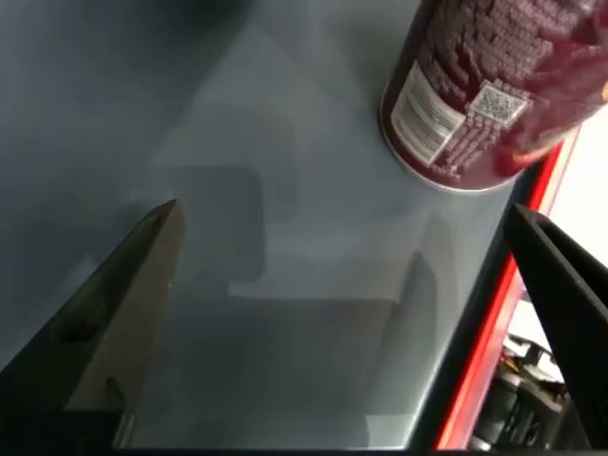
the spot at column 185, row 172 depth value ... 16.9 cm.
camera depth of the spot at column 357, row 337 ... 15.0 cm.
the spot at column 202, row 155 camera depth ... 17.1 cm.
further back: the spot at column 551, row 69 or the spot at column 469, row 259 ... The spot at column 469, row 259.
